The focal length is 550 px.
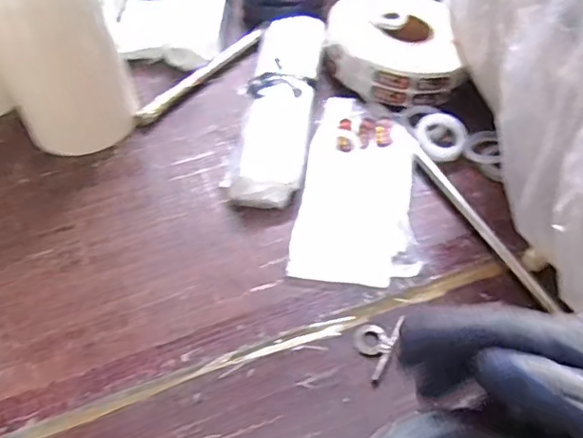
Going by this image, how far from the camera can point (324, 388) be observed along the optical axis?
49.0cm

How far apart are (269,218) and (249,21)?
0.414 metres

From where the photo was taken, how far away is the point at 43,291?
0.552 metres

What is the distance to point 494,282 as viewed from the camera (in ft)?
1.821

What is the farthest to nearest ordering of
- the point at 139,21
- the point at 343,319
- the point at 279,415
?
the point at 139,21
the point at 343,319
the point at 279,415

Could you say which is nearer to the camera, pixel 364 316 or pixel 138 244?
pixel 364 316

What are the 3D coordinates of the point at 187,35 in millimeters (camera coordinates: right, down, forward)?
(-151, -267, 803)

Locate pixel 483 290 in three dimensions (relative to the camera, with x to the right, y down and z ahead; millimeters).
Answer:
(193, 72, 552)

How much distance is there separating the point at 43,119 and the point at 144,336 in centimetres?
29.9

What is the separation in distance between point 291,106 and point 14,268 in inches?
13.99

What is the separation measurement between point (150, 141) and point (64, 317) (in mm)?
247

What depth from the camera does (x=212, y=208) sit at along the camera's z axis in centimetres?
61.9

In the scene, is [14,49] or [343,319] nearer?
[343,319]

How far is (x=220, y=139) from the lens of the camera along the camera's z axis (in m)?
0.675

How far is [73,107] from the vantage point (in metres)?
0.643

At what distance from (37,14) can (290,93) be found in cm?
28.9

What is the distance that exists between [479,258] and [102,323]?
384mm

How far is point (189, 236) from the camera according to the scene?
59.7 cm

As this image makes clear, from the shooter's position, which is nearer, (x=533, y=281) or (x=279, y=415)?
(x=279, y=415)

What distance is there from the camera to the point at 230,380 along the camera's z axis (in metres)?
0.492

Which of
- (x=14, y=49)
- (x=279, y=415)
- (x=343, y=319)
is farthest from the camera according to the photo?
(x=14, y=49)

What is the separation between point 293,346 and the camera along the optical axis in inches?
20.20

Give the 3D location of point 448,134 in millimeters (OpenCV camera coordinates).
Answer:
(195, -105, 681)
